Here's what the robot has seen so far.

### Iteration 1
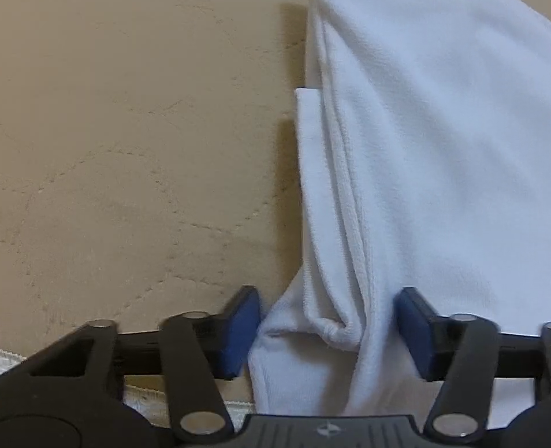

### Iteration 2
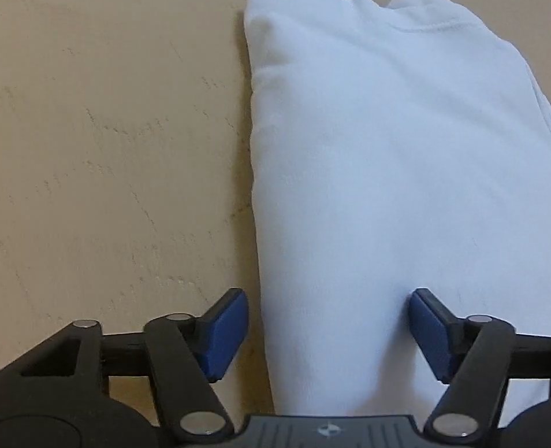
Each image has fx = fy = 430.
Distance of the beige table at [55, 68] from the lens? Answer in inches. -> 7.3 inches
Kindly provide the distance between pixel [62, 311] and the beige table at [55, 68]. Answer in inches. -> 4.7 inches
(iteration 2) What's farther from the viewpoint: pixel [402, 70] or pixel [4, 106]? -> pixel [402, 70]
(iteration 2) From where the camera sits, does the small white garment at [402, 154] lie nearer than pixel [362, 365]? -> nope
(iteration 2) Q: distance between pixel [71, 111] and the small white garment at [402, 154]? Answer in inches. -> 6.0 inches
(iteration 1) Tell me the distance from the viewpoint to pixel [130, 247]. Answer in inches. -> 6.3 inches
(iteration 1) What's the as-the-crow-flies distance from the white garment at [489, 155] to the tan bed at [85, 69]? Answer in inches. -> 7.6 inches
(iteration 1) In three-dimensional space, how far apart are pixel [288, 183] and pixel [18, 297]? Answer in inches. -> 4.8 inches
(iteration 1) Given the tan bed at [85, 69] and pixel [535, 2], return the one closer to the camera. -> the tan bed at [85, 69]
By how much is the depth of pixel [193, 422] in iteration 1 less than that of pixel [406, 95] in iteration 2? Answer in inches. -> 5.3 inches
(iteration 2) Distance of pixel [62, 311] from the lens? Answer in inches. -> 5.8 inches
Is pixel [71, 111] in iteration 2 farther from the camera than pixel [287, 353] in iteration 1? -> yep
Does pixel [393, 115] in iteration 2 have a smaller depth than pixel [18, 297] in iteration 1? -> nope
